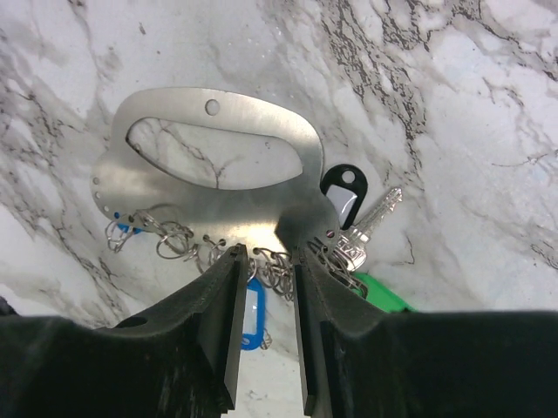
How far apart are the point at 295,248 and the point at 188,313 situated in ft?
0.34

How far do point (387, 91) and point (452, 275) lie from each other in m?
0.09

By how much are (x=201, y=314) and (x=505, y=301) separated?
0.500ft

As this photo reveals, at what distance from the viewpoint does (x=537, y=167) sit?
14.4 centimetres

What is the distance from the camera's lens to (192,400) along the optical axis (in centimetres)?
6.8

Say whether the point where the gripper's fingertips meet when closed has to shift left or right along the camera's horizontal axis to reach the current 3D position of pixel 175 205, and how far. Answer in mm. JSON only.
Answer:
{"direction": "left", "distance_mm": 55}

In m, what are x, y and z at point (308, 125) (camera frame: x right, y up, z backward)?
(0.013, 0.042, -0.166)

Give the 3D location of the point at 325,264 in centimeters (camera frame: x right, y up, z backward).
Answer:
(2.3, -2.7, -17.7)

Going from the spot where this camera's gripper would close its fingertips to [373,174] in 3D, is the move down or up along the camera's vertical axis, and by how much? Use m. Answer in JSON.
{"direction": "up", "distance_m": 0.037}

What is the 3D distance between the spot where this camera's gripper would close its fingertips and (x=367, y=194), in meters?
0.06

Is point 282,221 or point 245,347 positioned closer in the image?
point 282,221

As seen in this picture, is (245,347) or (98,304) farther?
(98,304)

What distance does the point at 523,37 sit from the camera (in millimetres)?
134

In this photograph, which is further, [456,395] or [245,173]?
[245,173]

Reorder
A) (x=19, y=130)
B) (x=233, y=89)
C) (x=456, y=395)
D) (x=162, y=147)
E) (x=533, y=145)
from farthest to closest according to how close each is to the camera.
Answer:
1. (x=19, y=130)
2. (x=162, y=147)
3. (x=233, y=89)
4. (x=533, y=145)
5. (x=456, y=395)

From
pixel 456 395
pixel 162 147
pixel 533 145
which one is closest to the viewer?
pixel 456 395

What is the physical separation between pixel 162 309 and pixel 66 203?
0.18m

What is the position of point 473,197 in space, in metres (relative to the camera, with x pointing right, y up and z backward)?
(0.087, 0.006, -0.154)

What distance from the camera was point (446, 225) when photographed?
6.31 inches

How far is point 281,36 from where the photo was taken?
15.9 centimetres

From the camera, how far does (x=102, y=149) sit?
0.669 ft

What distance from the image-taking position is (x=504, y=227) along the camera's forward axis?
153mm

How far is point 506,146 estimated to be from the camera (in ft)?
0.48

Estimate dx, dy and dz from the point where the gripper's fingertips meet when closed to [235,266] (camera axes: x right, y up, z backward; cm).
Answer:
(-1.0, 0.0, 2.8)

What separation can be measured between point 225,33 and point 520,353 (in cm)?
17.5

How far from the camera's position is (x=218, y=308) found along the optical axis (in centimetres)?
8.8
